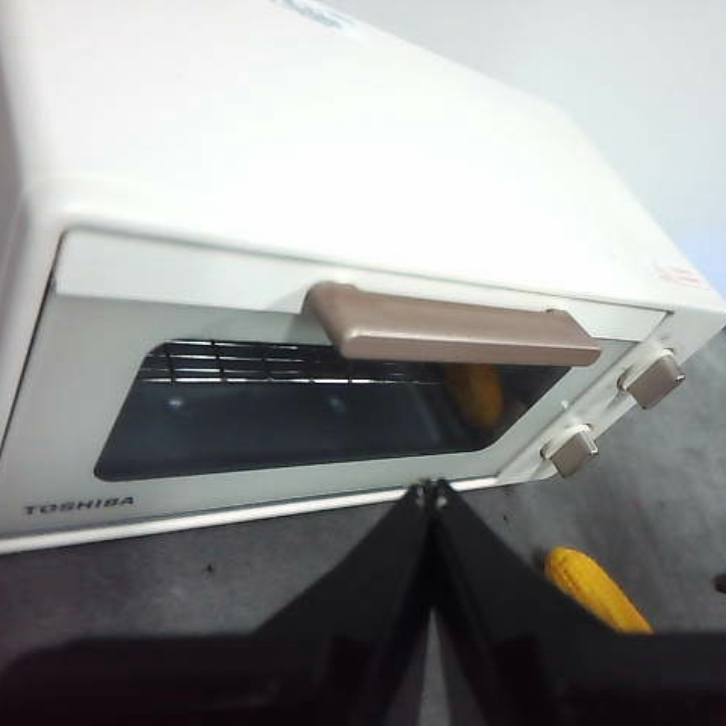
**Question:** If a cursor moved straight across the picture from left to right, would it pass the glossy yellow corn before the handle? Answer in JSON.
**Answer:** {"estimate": "no"}

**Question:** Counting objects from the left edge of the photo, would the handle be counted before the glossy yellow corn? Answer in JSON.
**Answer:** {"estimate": "yes"}

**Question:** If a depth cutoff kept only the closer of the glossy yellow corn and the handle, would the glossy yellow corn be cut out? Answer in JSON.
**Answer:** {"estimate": "yes"}

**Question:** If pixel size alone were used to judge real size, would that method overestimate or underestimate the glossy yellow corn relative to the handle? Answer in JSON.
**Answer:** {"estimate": "underestimate"}

